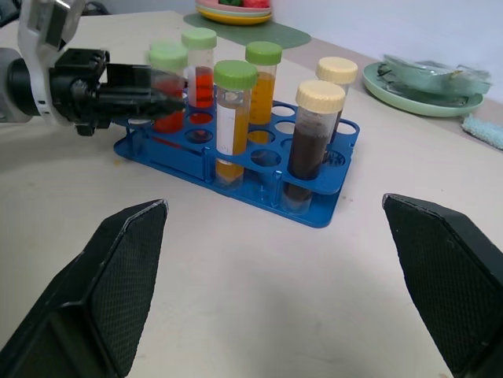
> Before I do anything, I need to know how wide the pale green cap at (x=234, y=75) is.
3.3 centimeters
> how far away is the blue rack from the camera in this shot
30.8 centimeters
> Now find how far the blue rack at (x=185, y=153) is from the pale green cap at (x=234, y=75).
10.4 centimeters
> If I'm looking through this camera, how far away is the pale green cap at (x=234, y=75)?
23.4 centimeters
